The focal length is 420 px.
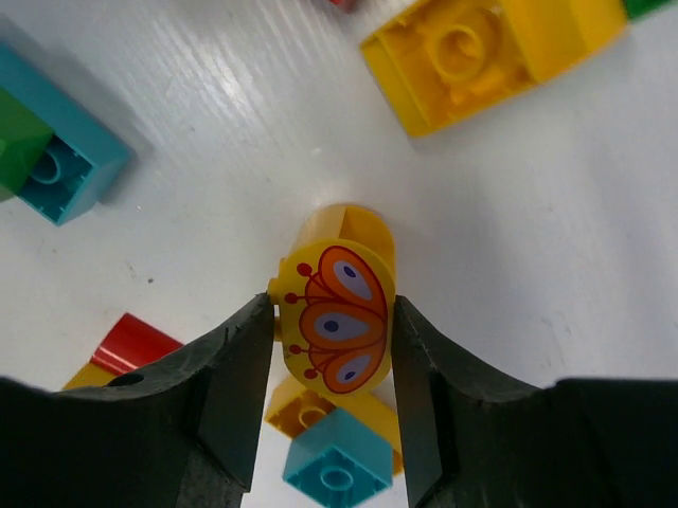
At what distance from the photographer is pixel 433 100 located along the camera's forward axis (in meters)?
0.113

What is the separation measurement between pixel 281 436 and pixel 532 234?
15.6 centimetres

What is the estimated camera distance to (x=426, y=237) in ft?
0.519

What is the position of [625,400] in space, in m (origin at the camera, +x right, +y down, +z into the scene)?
(0.022, 0.012, 0.033)

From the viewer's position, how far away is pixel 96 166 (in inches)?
5.25

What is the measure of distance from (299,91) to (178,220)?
70mm

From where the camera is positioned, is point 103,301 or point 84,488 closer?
point 84,488

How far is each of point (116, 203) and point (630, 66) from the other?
18.7 centimetres

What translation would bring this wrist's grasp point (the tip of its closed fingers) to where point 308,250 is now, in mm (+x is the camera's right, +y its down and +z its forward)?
(-7, -19, -21)

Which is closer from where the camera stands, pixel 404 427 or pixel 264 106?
pixel 404 427

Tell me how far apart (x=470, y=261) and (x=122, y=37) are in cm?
14.6

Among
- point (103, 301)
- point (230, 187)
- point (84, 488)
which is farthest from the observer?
point (103, 301)

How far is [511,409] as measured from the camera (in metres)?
0.043

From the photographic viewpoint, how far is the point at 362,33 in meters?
0.130

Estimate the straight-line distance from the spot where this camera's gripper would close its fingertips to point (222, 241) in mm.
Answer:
53

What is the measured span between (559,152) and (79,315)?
212 millimetres

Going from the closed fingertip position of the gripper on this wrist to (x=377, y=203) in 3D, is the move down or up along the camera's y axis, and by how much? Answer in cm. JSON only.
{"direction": "up", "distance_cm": 3.6}

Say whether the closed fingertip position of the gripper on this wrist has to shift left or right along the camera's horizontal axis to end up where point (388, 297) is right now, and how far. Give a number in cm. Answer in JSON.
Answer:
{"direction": "right", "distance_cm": 1.8}

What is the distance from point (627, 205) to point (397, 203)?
0.267ft

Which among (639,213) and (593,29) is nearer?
(593,29)

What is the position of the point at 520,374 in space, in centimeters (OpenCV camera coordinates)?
(7.6, 5.4, 18.2)

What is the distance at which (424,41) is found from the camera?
10.6 centimetres

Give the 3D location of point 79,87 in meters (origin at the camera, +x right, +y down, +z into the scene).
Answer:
(-0.094, -0.058, 0.145)

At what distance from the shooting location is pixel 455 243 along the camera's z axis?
158mm

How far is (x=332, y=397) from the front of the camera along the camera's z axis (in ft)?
0.549

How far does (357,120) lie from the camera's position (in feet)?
0.465

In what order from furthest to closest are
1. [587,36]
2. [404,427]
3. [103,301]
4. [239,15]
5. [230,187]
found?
[103,301] → [230,187] → [239,15] → [404,427] → [587,36]
